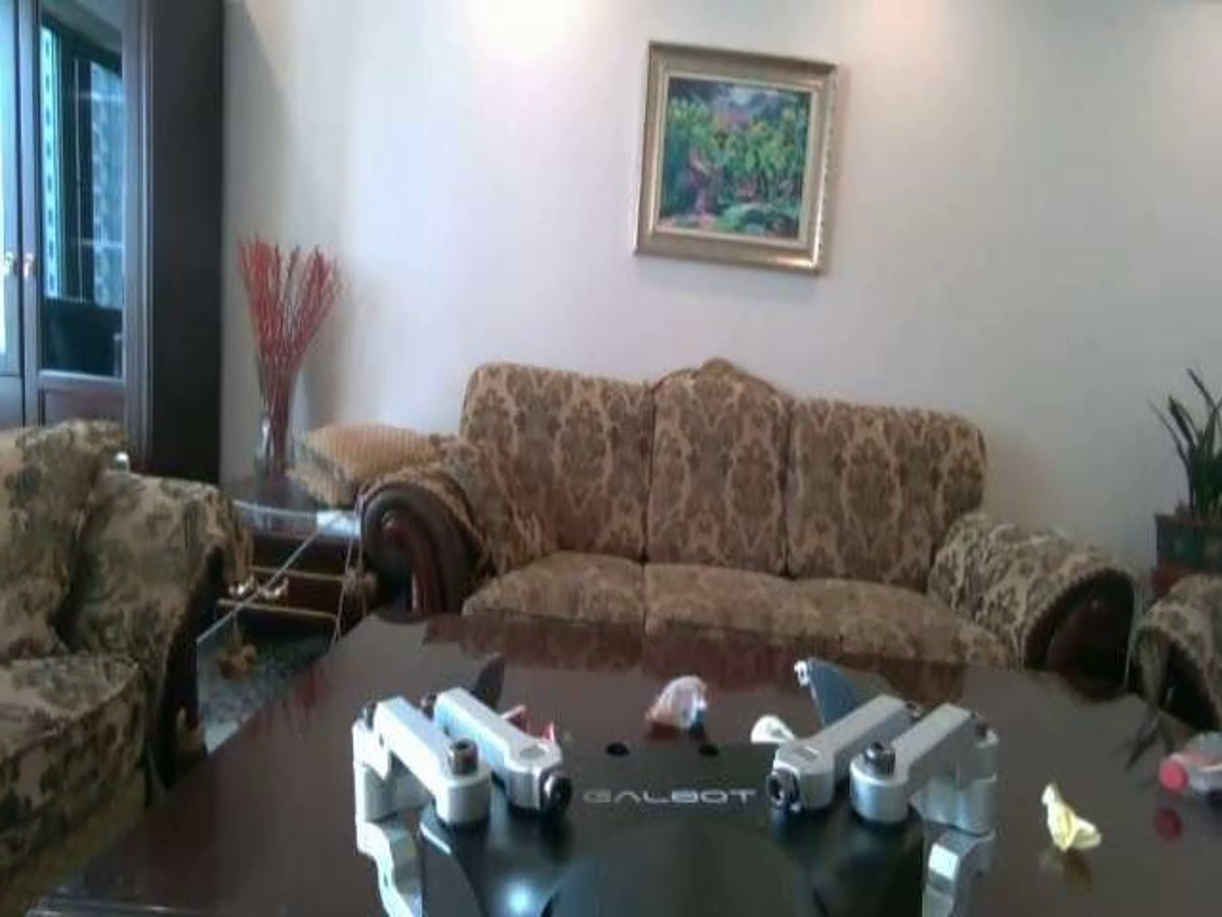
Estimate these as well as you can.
Q1. Looking at this photo, what's the depth of the framed painting at x=736, y=155? Roughly is fine.
A1. 2.6m

Q2. Width across the framed painting at x=736, y=155, please. Roughly is fine.
A2. 0.8m

